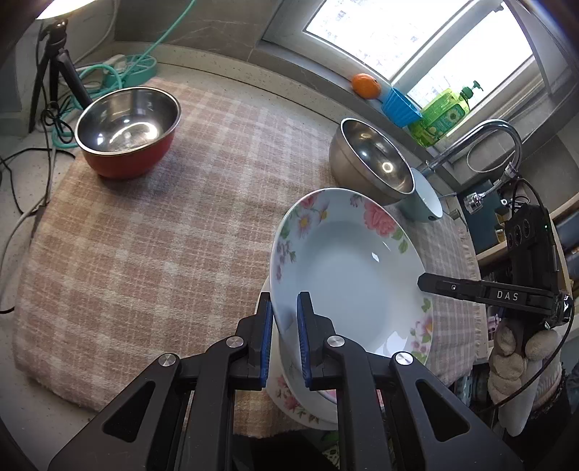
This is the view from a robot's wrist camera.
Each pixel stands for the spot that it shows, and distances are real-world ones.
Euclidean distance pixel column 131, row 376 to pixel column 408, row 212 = 45cm.
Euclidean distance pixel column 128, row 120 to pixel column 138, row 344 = 23cm.
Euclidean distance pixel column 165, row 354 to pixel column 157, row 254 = 13cm.
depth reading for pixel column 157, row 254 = 17cm.
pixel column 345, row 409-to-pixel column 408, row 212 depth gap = 32cm.
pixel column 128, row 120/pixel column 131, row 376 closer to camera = Pixel column 131, row 376.
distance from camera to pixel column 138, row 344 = 14cm.
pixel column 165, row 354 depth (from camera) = 7cm.
